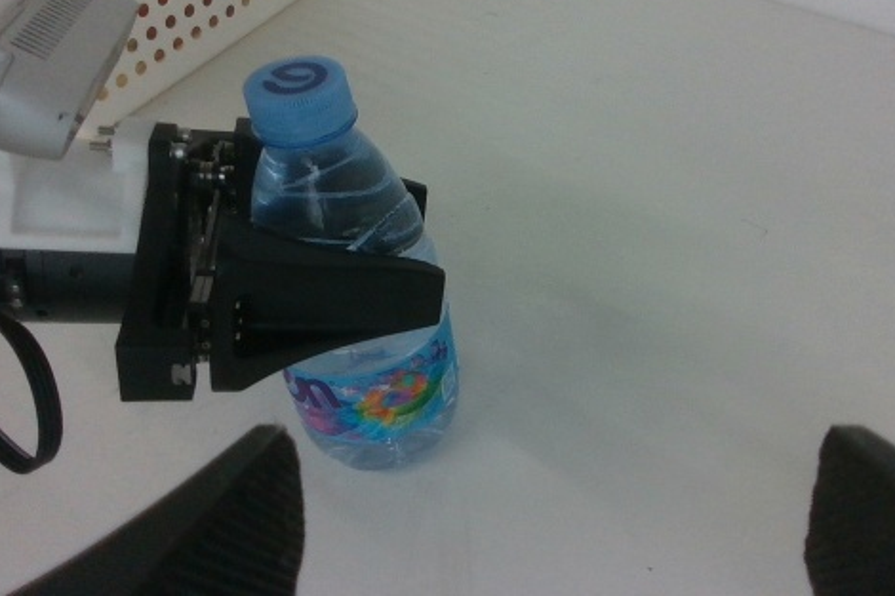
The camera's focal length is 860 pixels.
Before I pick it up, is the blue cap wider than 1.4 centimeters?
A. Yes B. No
A.
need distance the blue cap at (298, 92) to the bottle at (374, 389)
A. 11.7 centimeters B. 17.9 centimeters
A.
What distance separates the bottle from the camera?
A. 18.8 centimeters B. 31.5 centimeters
B.
